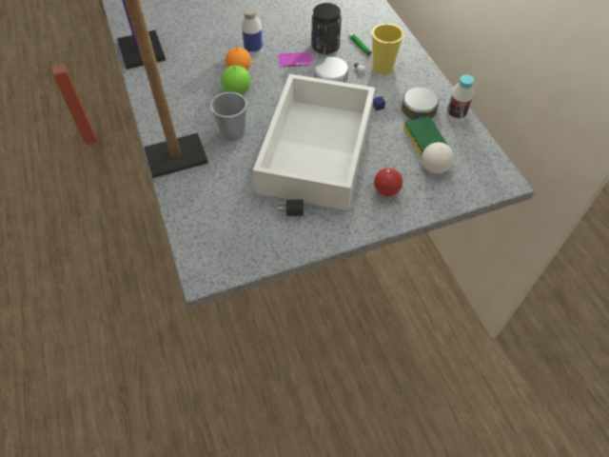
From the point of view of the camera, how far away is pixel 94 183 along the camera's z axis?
2359 millimetres

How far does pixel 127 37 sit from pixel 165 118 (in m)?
0.470

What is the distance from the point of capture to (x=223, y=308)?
2022 mm

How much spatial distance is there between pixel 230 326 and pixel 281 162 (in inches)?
37.03

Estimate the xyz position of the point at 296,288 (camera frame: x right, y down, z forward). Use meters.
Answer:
(-0.030, 0.228, 2.070)

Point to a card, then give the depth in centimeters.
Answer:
(295,59), 141.8 centimeters

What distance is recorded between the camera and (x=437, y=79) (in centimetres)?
137.6

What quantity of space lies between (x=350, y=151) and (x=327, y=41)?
343mm

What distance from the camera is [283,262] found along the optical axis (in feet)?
3.518

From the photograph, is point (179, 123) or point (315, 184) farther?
point (179, 123)

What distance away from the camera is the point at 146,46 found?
97.2 cm

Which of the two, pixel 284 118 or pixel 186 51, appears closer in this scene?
pixel 284 118

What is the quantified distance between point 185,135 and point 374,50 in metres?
0.502

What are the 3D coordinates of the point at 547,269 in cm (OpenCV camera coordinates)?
(93.8, 16.0, 211.8)

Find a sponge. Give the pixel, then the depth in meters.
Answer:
(422, 133), 1.236 meters

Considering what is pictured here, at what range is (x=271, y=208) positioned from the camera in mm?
1147

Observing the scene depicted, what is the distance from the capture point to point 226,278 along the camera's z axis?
105.2cm

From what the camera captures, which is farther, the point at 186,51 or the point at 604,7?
the point at 186,51

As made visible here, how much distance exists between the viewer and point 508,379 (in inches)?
73.74
